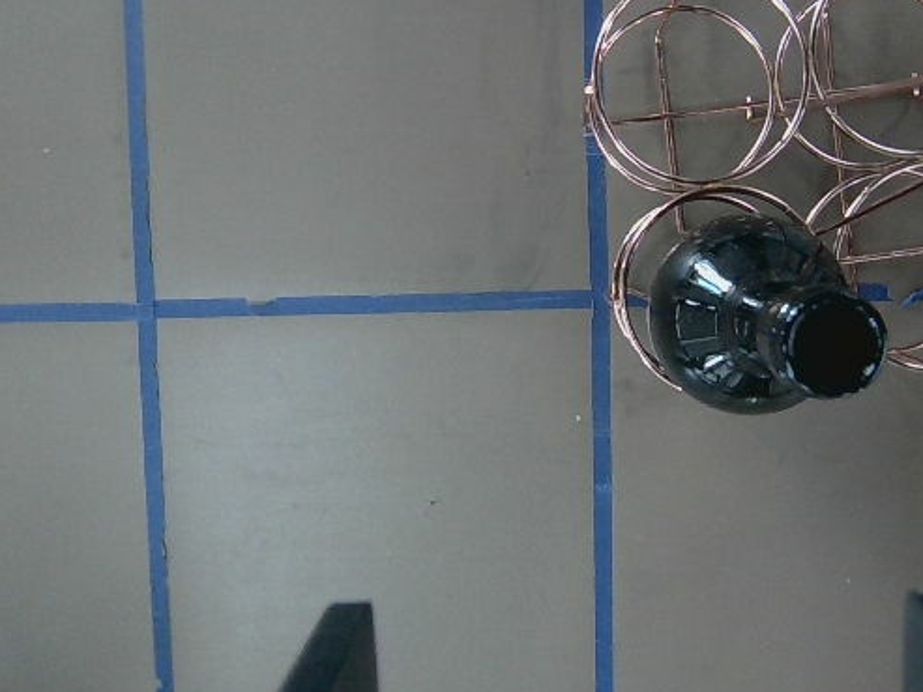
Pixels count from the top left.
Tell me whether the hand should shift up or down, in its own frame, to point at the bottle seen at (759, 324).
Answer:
Up
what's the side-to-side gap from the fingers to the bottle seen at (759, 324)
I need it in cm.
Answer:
Right: 4.0 cm
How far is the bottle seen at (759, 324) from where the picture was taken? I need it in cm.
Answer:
24.0 cm
